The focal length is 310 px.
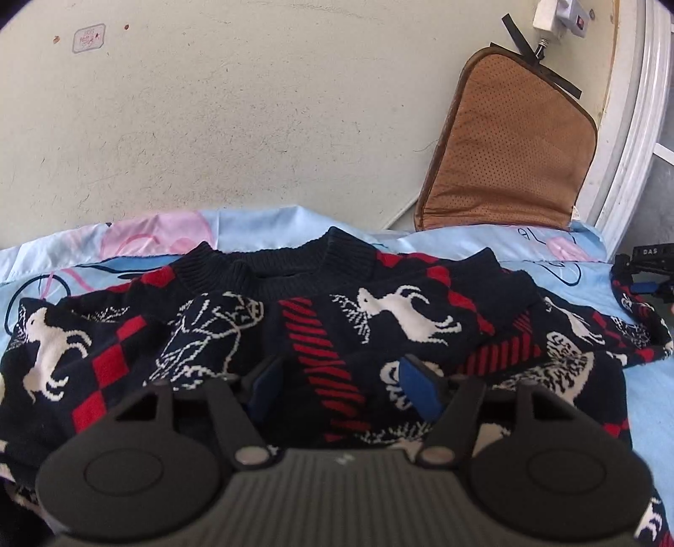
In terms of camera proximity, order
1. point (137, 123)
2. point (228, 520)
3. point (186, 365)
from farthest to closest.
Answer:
1. point (137, 123)
2. point (186, 365)
3. point (228, 520)

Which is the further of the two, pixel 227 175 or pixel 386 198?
pixel 386 198

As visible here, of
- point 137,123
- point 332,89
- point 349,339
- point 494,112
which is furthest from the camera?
point 494,112

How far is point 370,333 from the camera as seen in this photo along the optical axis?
0.603ft

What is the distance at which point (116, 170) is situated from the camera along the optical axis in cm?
21.5

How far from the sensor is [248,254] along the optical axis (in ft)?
0.836

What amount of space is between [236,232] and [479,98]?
0.290 meters

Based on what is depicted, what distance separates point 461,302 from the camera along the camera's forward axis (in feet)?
0.688

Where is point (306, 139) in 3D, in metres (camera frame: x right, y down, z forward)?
(-0.036, -0.139, 0.269)

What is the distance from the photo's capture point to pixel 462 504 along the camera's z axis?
0.046m

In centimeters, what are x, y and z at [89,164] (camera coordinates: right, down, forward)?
(-23.4, -11.4, 19.8)

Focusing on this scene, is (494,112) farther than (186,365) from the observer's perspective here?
Yes

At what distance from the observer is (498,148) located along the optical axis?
1.037 feet

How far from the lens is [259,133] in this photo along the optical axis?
0.250m

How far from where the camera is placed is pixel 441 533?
40mm

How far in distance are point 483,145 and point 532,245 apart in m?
0.140

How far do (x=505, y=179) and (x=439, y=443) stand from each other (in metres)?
0.385

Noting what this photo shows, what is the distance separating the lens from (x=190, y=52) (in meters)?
0.180

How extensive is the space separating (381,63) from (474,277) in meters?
0.216

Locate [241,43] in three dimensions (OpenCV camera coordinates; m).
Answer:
(-0.086, -0.204, 0.191)

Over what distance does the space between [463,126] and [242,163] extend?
0.760 ft

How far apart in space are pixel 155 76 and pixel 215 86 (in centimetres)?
5.6
